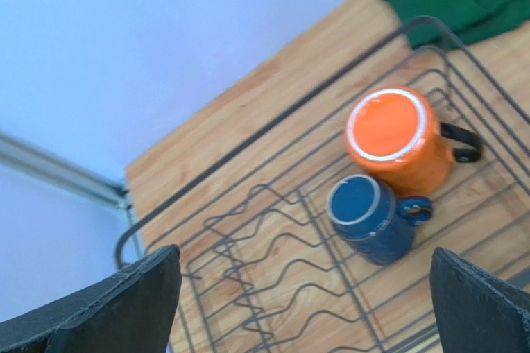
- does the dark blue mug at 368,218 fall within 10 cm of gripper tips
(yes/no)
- No
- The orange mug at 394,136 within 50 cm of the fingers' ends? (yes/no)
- Yes
